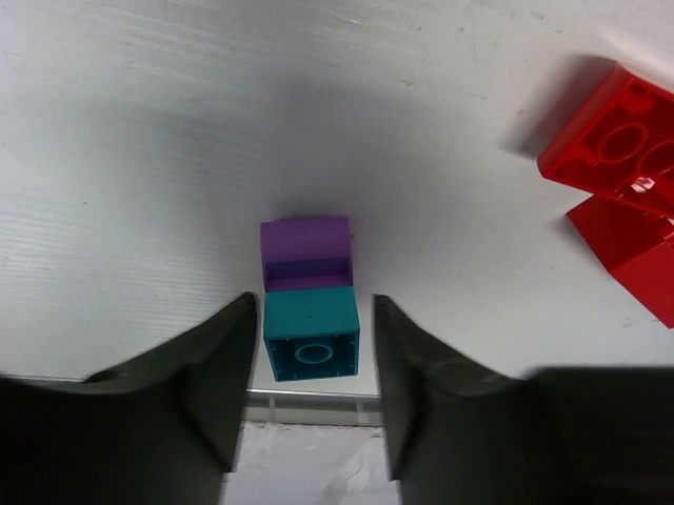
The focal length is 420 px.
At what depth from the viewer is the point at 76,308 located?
0.596ft

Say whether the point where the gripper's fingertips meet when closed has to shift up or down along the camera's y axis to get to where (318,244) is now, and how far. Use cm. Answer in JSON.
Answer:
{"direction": "up", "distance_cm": 2.1}

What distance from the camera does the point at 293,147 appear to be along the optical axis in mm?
131

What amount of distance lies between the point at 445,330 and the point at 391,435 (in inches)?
4.84

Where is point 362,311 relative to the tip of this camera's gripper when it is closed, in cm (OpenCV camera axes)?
(2.2, 1.0, 4.9)

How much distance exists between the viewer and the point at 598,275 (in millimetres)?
192

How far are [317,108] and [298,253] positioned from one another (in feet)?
0.159

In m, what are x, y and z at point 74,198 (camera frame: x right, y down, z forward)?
(-0.086, -0.020, 0.139)

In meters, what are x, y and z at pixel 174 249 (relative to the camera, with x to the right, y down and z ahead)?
(-0.060, -0.003, 0.160)

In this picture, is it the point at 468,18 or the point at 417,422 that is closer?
the point at 417,422

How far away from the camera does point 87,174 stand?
0.133 metres

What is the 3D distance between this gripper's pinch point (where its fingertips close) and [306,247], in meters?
0.020

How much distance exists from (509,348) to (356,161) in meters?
0.161

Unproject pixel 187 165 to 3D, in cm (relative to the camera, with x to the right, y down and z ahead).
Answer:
(-4.6, -2.9, 13.3)

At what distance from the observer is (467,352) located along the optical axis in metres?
0.236

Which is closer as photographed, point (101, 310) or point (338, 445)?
point (101, 310)

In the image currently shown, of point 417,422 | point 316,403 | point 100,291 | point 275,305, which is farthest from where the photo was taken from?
point 316,403

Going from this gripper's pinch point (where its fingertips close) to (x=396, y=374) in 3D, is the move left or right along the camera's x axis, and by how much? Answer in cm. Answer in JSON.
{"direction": "right", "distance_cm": 2.1}

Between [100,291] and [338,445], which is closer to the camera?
[100,291]

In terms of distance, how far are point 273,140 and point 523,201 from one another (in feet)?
0.314

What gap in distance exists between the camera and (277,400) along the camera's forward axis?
0.262m

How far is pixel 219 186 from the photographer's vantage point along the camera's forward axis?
14.0 cm

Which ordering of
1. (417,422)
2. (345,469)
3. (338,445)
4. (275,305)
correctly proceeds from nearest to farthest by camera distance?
(417,422) → (275,305) → (338,445) → (345,469)

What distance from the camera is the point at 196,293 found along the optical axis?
0.180 meters

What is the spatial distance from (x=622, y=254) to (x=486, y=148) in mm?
60

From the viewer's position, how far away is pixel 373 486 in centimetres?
41.1

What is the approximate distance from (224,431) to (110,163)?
0.090 m
